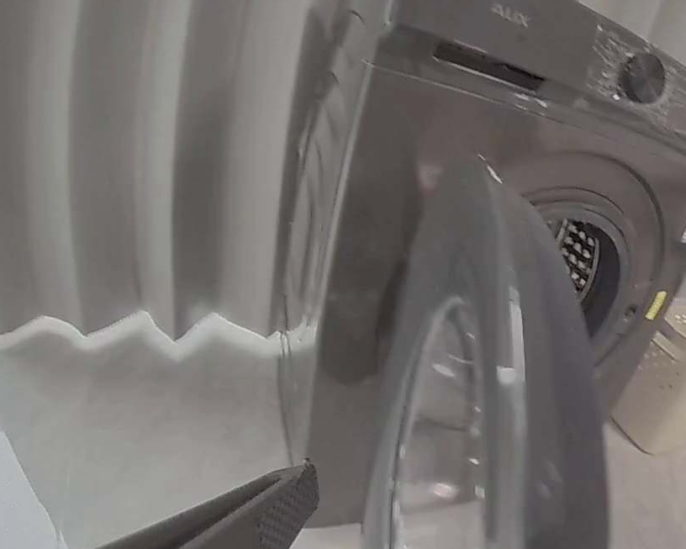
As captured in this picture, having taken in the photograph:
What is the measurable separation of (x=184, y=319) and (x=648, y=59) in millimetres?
1051

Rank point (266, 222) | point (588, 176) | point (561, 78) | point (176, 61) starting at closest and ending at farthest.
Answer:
point (561, 78) → point (588, 176) → point (176, 61) → point (266, 222)

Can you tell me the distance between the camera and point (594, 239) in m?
0.567

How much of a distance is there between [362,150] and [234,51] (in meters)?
0.570

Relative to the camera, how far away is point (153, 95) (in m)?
0.814

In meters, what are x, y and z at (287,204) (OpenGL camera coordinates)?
(-0.120, 0.143, -0.942)

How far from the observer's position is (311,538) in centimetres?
71.1

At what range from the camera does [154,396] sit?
0.944 meters

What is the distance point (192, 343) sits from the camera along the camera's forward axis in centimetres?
109.9

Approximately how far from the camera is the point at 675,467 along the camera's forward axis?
2.802 ft

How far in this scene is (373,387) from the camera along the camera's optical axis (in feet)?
1.825

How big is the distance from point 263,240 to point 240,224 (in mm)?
61

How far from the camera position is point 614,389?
69.6 centimetres

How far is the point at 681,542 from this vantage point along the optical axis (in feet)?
2.168

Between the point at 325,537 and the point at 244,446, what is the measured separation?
9.65 inches

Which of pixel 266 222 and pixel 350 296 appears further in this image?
pixel 266 222

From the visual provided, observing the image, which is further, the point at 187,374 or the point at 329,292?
the point at 187,374

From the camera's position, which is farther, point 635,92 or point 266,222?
point 266,222

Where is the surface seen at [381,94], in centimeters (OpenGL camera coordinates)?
(2.7, 15.9, -37.5)

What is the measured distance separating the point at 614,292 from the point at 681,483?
2.274 feet

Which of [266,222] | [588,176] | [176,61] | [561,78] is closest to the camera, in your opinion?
[561,78]

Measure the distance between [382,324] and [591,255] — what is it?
355 mm

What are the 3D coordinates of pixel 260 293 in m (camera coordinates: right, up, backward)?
(-0.195, -0.045, -1.068)
